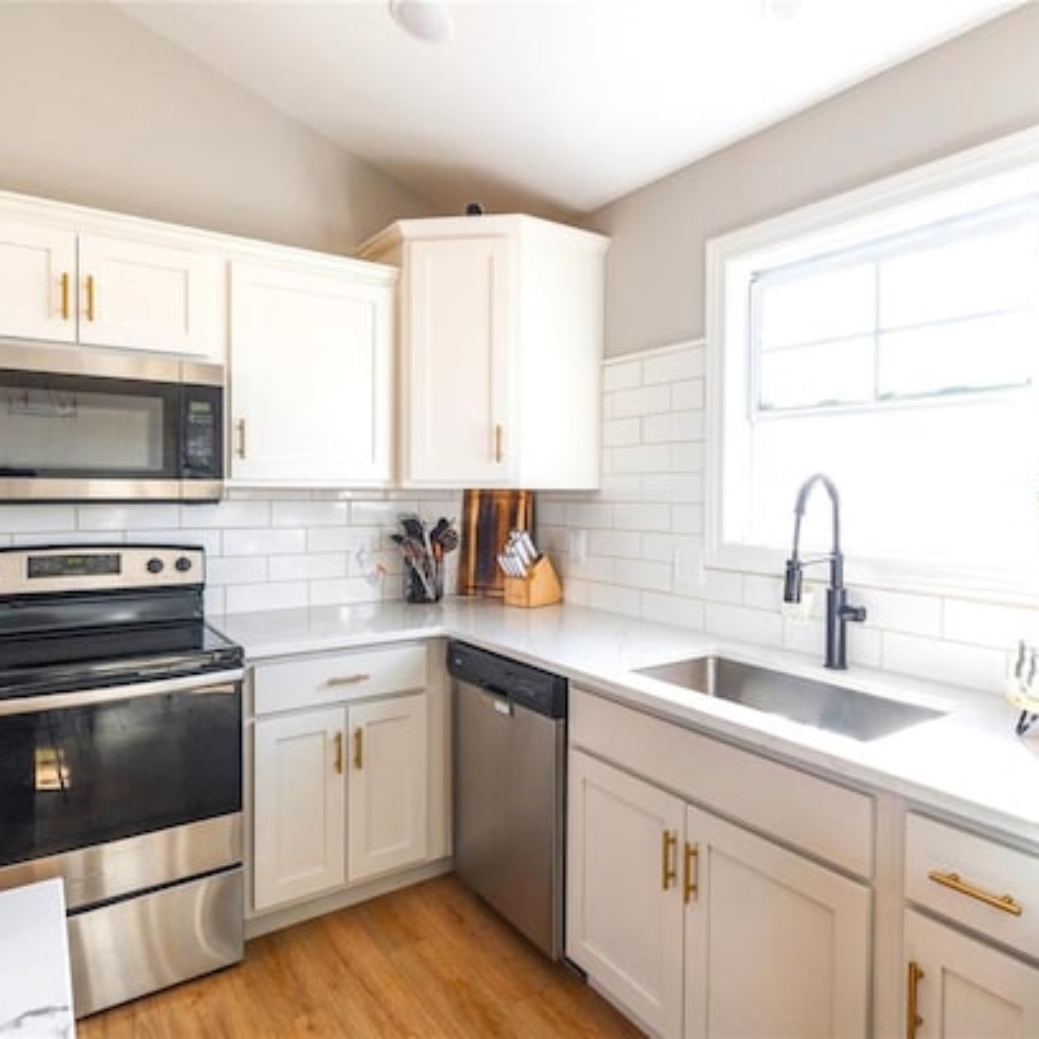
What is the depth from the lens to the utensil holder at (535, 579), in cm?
286.5
